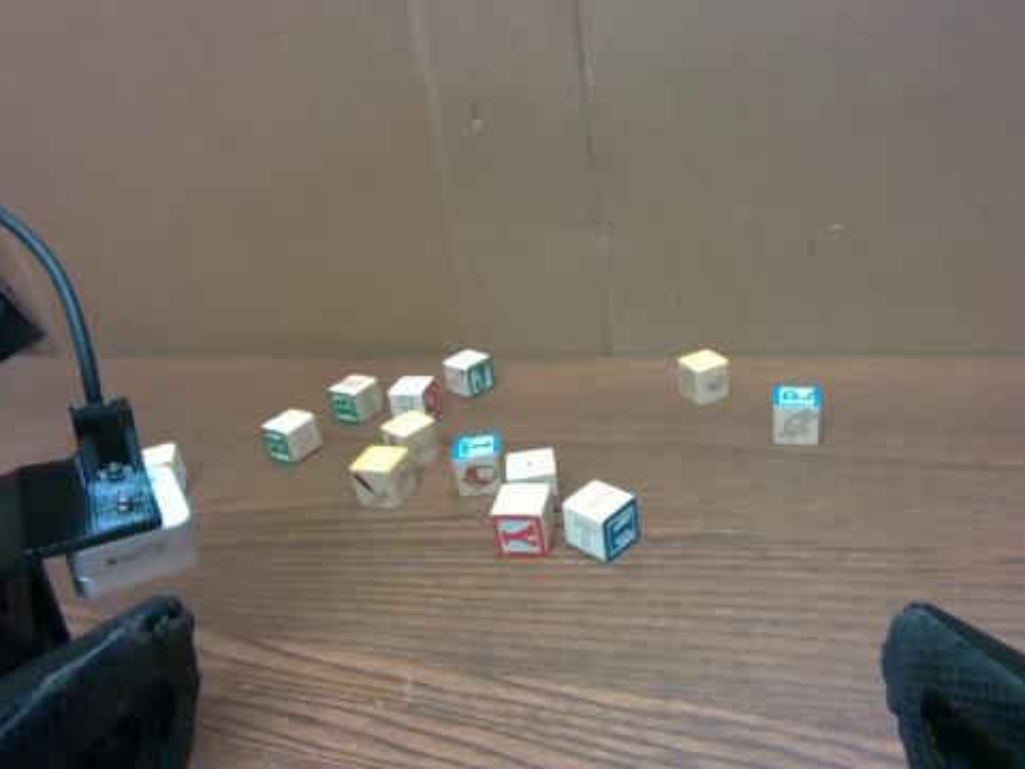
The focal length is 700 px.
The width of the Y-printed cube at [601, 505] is 0.041 m.
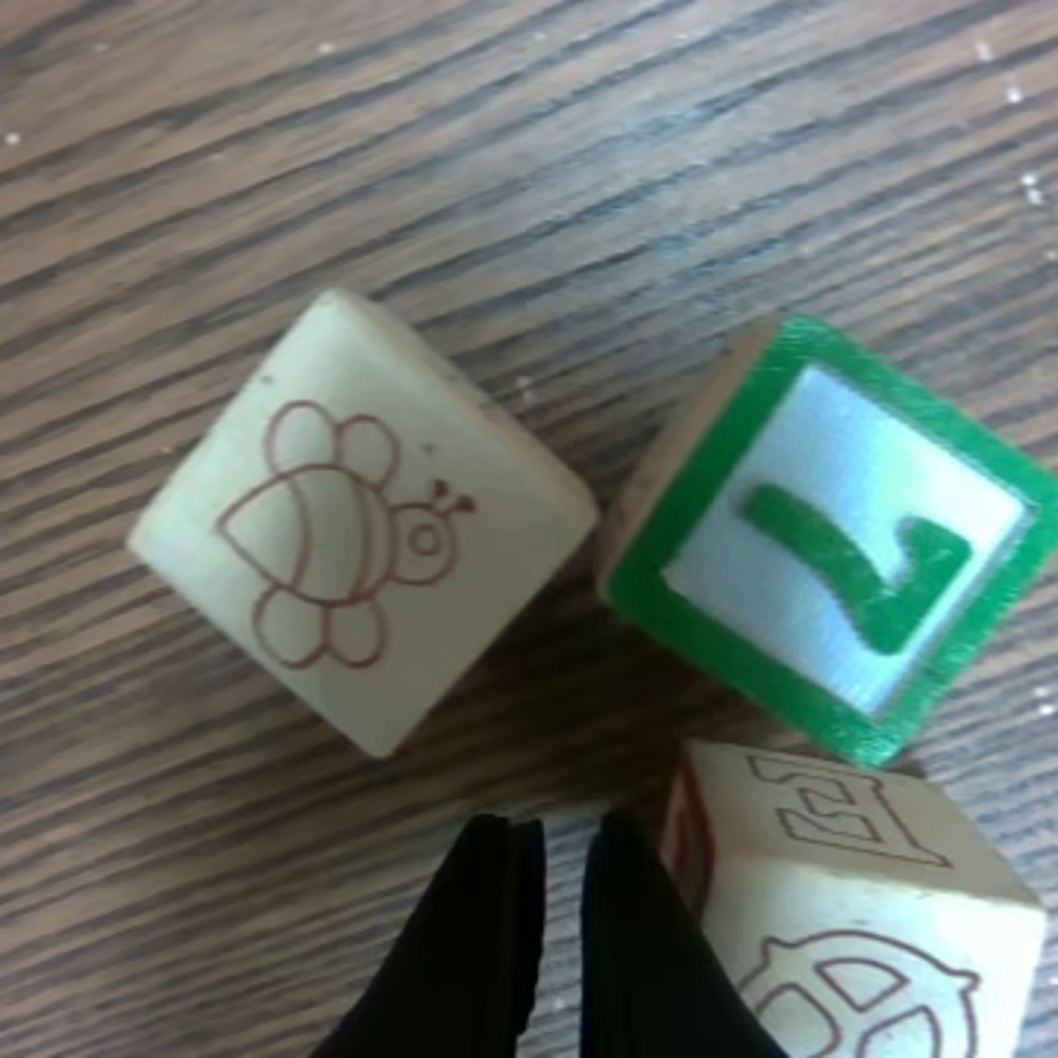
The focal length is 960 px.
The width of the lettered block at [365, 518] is 0.030 m.
